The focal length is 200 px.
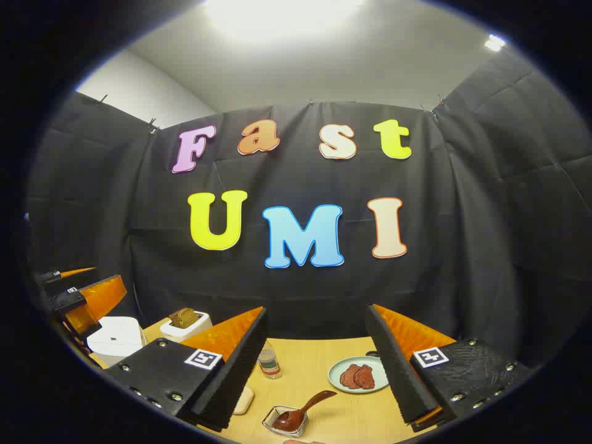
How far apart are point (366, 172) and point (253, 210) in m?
0.57

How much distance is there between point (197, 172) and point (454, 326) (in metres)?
1.63

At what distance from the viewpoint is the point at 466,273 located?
0.63 metres

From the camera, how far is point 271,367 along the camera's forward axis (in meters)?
0.42

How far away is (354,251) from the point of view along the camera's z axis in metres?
0.82

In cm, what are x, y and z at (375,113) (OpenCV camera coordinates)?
(47.3, -77.6, 98.8)

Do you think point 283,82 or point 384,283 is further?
point 283,82

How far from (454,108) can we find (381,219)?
3.235ft

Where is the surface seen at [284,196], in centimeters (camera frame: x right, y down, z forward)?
(-5.3, -13.2, 89.9)

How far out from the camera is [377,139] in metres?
0.94

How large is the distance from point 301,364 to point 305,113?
135.3 cm

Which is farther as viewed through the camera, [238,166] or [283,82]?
[283,82]

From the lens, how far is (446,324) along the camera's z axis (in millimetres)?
653

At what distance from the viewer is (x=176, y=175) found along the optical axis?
939 mm

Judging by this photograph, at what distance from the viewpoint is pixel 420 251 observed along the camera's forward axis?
0.78 metres

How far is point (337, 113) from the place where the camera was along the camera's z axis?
3.273 ft

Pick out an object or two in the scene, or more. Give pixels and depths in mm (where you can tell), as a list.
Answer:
- small clear holder (285,422)
- white rice cooker (115,335)
- wooden table (316,370): 461 mm
- small bottle (269,362): 419 mm

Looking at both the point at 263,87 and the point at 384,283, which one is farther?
the point at 263,87
